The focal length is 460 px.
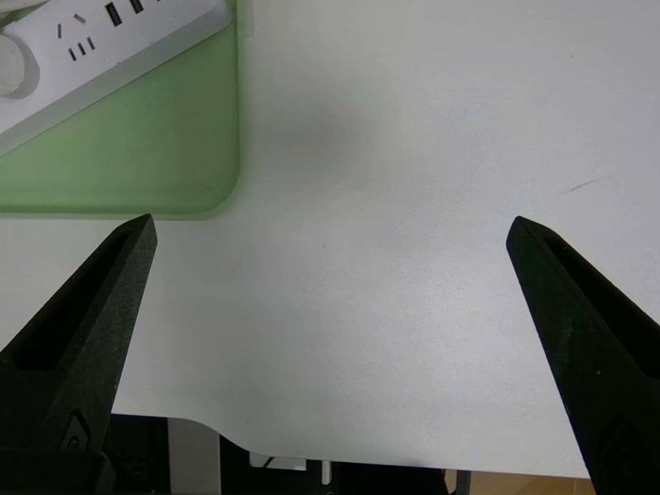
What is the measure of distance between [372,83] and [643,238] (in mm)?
182

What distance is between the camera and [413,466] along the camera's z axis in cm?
30.9

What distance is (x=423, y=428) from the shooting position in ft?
1.002

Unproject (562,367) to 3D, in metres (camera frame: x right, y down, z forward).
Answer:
(0.046, 0.024, 0.096)

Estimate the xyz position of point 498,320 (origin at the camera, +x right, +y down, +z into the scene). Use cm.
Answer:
(10.3, 4.5, 29.4)

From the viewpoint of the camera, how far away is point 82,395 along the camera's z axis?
7.8cm

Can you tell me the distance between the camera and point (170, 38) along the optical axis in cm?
25.3

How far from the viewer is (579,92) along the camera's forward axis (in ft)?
0.900

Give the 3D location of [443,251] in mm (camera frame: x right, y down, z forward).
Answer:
(68, 3, 289)

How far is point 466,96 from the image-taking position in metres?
0.276

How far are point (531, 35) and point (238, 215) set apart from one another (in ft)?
0.652

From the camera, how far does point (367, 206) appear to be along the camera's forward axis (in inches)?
11.28

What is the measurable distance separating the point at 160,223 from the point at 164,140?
0.172ft

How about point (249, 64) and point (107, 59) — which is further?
point (249, 64)

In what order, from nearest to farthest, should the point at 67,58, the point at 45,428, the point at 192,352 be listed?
the point at 45,428 → the point at 67,58 → the point at 192,352

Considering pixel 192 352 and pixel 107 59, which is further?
pixel 192 352

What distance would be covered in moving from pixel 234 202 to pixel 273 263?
4.6cm

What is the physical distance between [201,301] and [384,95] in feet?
0.565

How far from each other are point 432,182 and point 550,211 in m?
0.071

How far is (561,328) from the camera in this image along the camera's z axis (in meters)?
0.097

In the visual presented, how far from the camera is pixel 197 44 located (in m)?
0.274

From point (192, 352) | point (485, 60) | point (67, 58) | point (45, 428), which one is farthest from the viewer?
point (192, 352)
